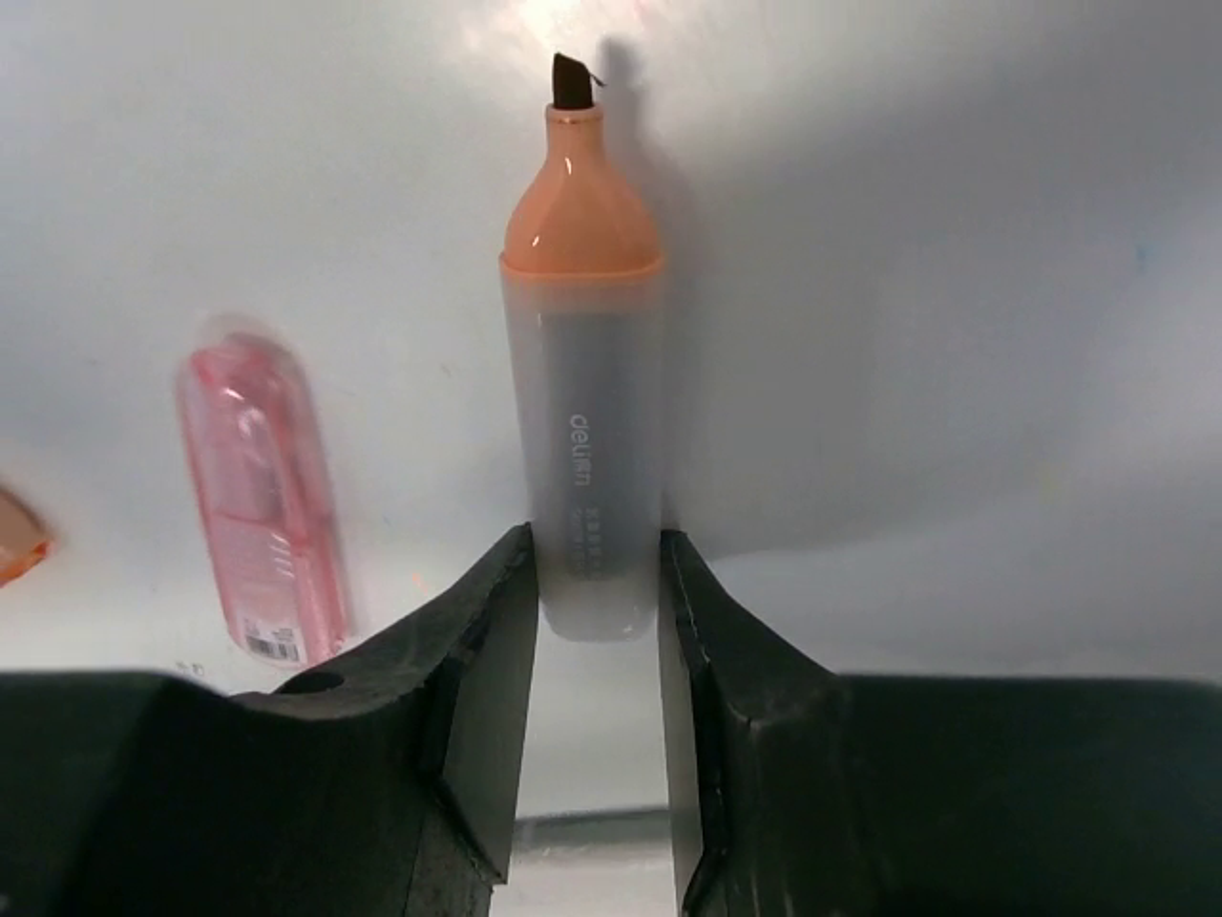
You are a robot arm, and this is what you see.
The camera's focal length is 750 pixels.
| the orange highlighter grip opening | 2.2 centimeters |
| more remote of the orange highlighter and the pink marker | the pink marker |
